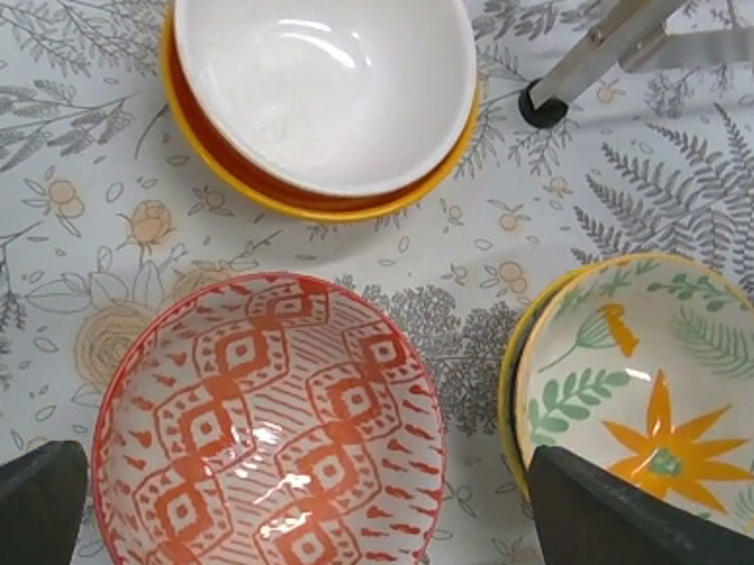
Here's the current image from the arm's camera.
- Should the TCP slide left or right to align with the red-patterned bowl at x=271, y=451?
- Left.
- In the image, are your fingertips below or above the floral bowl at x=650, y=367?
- Below.
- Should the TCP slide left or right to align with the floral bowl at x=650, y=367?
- Right.
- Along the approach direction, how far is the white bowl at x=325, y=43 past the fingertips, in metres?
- Around 0.228m.
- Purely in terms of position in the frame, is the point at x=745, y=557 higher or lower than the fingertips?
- Lower.
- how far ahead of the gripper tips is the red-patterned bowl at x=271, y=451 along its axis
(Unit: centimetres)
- Around 7.5cm.
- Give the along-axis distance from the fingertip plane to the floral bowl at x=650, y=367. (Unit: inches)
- Around 5.4in.
